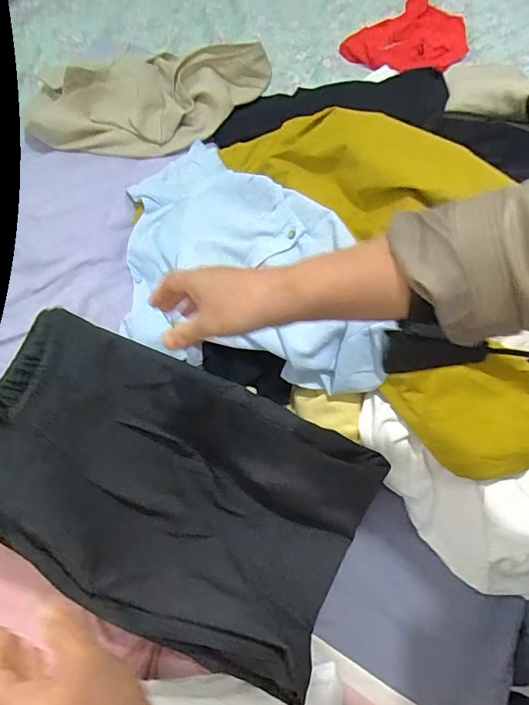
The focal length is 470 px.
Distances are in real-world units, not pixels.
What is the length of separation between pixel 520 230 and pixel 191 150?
64.8cm

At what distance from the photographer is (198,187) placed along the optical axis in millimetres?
727

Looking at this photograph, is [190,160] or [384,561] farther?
[190,160]

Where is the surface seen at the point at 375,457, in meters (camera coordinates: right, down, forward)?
(0.142, 0.134, 0.597)

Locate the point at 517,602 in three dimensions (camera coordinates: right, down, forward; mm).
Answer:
(336, 332, 621)

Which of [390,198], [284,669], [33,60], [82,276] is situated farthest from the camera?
[33,60]

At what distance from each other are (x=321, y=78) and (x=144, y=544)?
3.050 ft

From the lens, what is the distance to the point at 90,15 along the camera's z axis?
37.43 inches

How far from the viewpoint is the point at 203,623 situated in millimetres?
467

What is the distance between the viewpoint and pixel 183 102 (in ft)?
2.627

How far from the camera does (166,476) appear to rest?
0.516 meters

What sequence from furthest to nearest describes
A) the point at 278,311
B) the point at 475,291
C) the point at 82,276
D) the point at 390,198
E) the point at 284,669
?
1. the point at 82,276
2. the point at 390,198
3. the point at 284,669
4. the point at 278,311
5. the point at 475,291

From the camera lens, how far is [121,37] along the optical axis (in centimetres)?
93.0

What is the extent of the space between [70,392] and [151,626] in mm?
251

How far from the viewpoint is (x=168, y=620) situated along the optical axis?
466 mm

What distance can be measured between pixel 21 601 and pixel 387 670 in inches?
18.38

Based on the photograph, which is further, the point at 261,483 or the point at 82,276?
the point at 82,276

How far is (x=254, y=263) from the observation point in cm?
62.6

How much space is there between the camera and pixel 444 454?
1.980 ft

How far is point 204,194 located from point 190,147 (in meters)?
0.133

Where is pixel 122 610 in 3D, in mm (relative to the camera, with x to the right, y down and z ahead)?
(-137, 250, 453)

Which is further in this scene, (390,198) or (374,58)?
(374,58)

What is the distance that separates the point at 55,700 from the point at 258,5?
1132 mm
